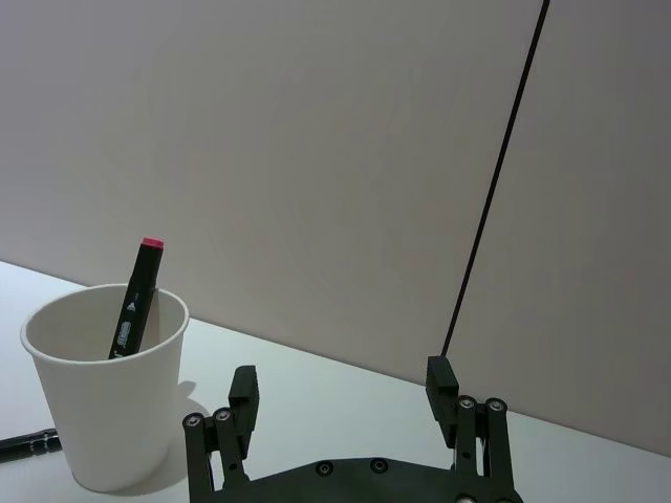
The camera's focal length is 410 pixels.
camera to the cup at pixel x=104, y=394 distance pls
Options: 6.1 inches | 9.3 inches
9.3 inches
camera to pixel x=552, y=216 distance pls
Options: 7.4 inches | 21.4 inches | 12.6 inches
12.6 inches
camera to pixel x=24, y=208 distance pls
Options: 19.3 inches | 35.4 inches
19.3 inches
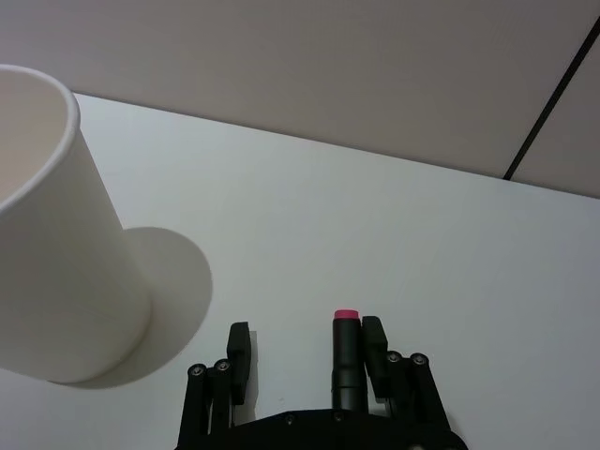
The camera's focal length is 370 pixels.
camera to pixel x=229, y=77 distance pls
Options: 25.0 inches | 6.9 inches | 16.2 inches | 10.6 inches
10.6 inches
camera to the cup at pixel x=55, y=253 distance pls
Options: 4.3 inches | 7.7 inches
4.3 inches
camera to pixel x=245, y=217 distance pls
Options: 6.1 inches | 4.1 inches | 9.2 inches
9.2 inches
